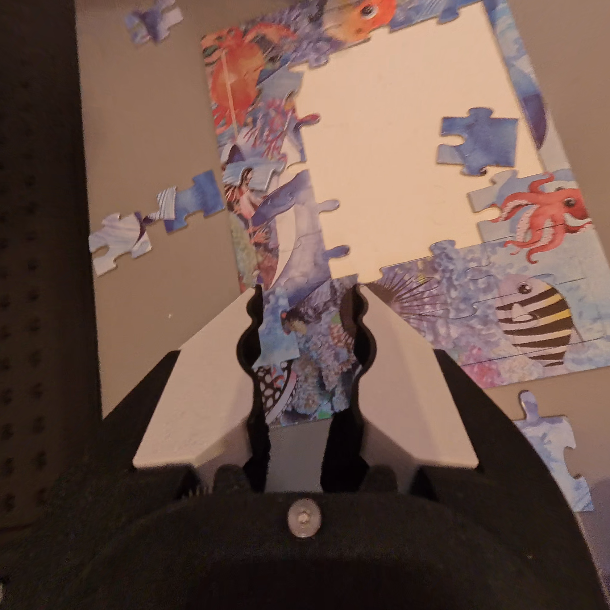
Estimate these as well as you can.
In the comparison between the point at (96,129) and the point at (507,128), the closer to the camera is the point at (507,128).
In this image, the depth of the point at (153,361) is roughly 201 millimetres.
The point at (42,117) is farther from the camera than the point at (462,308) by 59 millimetres.
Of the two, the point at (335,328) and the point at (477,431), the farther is the point at (335,328).
